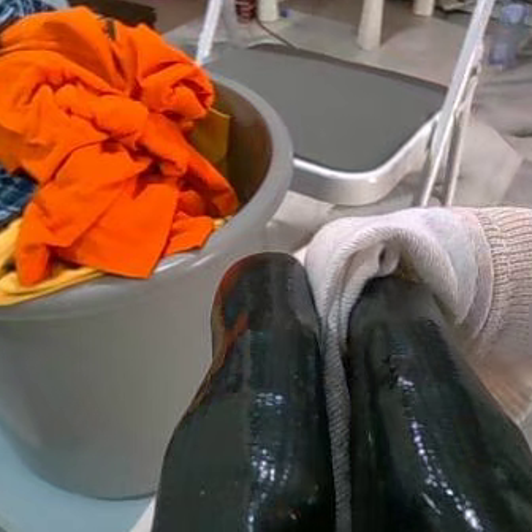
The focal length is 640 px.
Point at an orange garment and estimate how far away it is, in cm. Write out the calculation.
Location: (87, 103)
Edge pixels: (7, 169), (206, 113)
Size in the image = sqrt((206 - 7)^2 + (169 - 113)^2) = 207 px
Actual size ≈ 13.6 cm
Depth = focal length * actual size / size in the image = 640 * 13.6 / 207 = 42.0 cm
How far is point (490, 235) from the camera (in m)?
0.094
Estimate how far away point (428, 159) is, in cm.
88.5
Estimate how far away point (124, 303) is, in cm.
37.2
